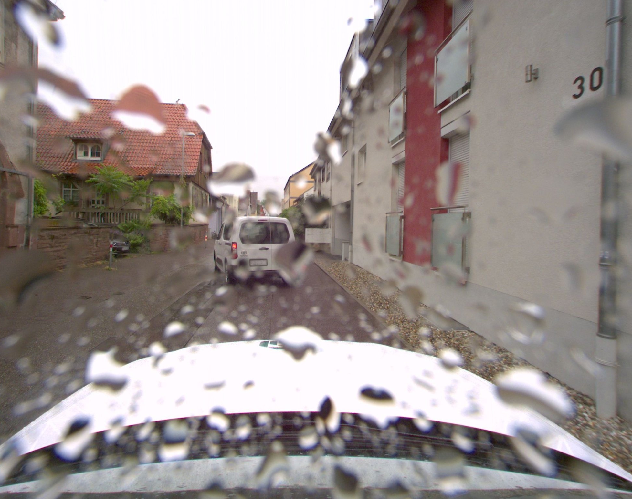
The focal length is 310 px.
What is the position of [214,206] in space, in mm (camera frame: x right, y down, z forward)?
(-11200, -4674, 32999)

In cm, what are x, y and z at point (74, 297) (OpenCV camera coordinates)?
(-482, 95, 582)

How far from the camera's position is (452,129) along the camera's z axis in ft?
17.8

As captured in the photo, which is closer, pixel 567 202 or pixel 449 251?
pixel 567 202

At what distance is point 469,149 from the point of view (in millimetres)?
4894

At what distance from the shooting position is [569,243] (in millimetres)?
3364

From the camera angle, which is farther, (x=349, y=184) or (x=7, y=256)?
(x=349, y=184)

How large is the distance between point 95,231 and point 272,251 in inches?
274

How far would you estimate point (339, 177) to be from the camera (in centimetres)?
1614

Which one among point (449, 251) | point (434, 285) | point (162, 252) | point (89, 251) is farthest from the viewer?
point (162, 252)

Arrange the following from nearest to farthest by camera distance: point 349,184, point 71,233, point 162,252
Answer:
point 71,233
point 349,184
point 162,252

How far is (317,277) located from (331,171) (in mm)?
10857

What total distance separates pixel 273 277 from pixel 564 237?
5554 mm

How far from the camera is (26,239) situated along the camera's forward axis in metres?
7.37

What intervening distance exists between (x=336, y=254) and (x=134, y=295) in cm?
1343

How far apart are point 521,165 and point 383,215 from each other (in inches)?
205

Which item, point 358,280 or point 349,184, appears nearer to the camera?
point 358,280

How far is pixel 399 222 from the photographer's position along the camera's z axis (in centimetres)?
825

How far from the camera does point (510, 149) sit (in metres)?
4.09

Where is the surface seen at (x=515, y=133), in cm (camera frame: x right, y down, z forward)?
(238, -139, 398)

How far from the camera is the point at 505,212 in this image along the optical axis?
4.20 metres

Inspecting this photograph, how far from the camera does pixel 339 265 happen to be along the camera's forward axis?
12.0 meters

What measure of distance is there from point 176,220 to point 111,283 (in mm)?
9877
